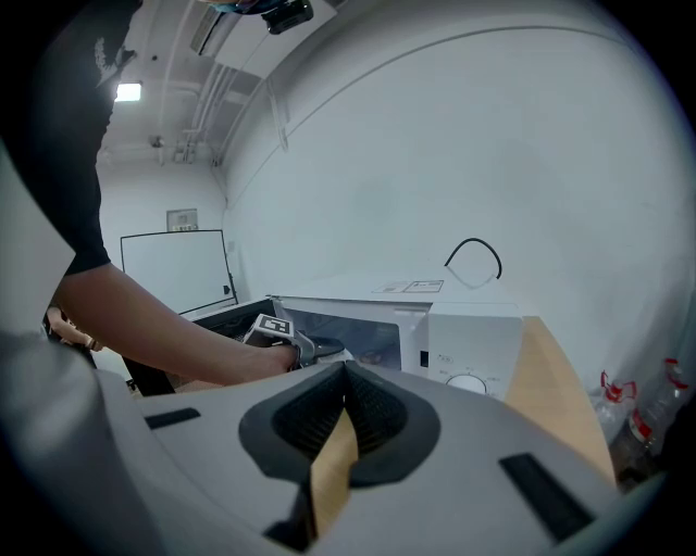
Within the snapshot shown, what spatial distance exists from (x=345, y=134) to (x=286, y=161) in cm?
55.8

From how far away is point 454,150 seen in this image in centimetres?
47.3

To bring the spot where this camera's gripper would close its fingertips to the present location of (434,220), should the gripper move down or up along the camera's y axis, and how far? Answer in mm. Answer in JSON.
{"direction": "up", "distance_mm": 281}

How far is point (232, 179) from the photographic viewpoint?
1783 millimetres

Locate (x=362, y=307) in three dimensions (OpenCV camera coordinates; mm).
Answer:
(19, 39, 210)

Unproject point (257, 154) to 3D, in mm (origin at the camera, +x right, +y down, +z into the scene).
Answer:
(-908, -1234, 1288)

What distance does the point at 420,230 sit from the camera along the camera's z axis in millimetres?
637

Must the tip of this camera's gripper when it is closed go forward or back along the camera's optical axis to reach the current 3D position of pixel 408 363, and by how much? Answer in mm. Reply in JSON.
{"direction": "forward", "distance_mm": 73}

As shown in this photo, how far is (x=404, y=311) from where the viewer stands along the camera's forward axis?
0.572 ft

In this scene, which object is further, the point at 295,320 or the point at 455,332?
the point at 295,320

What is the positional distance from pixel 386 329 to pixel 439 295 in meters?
0.365

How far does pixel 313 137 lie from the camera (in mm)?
851

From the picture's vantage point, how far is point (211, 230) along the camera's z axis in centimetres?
155.1

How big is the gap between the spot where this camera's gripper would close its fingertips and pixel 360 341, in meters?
0.399

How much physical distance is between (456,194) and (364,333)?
61.2 centimetres

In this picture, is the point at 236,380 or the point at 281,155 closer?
the point at 236,380

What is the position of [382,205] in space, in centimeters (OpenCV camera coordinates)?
(15.7, -33.3, 71.2)

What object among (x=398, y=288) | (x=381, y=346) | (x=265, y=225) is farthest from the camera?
(x=265, y=225)

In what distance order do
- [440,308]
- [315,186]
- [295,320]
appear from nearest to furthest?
[440,308], [295,320], [315,186]

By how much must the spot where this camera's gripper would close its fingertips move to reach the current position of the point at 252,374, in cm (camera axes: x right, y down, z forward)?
(-10.6, 6.1, 5.6)

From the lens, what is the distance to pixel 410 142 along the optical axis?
561 millimetres

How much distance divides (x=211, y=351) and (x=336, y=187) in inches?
35.71

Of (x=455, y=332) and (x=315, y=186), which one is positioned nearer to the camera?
(x=455, y=332)

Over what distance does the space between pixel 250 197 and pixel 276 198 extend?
0.575m

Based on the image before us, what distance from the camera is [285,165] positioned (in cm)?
106.0

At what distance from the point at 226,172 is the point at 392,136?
261.0cm

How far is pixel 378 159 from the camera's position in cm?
66.1
